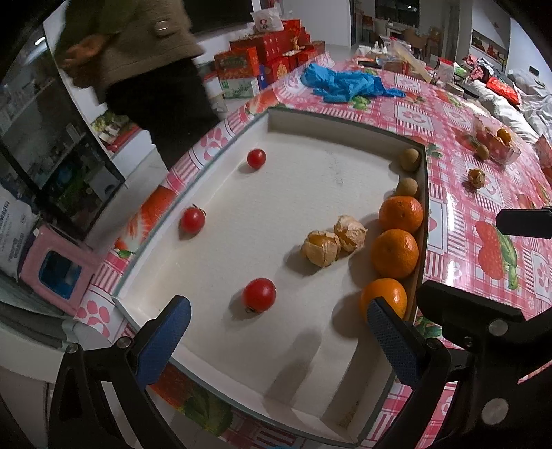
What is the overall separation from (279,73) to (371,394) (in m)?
2.187

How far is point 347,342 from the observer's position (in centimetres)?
13.4

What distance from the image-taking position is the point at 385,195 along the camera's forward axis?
0.643 ft

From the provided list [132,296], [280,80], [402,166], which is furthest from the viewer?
[280,80]

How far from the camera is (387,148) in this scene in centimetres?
21.8

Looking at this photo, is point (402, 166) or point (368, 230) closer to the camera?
point (368, 230)

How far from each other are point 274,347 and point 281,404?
0.144ft

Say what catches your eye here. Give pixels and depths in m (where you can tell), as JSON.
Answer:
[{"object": "white tray", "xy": [311, 138], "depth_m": 0.254}, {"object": "person", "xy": [145, 62]}]

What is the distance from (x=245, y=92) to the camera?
5.013 feet

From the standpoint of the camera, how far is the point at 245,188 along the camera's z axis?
22.0 cm

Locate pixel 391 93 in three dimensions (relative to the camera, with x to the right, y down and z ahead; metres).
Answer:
(0.242, -0.304, 0.331)

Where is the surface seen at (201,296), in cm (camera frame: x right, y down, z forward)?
(-6.3, 4.9, 16.4)

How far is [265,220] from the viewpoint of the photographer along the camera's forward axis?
7.68 inches

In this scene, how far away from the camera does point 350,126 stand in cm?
22.3

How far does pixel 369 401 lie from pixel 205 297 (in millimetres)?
152

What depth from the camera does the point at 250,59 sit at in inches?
48.42

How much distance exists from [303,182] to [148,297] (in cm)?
19.2

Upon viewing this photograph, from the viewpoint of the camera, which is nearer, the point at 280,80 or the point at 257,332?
the point at 257,332
